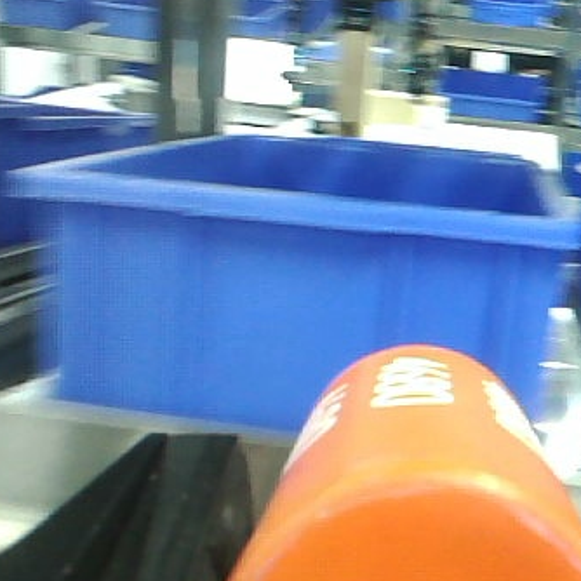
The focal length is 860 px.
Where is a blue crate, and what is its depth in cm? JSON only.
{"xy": [280, 258], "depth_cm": 51.9}
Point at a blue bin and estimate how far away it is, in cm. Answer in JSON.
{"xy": [26, 127], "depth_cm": 122.3}
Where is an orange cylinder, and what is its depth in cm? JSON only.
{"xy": [420, 562], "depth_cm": 8.4}
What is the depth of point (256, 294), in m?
0.528
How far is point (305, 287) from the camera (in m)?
0.526
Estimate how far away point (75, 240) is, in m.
0.543
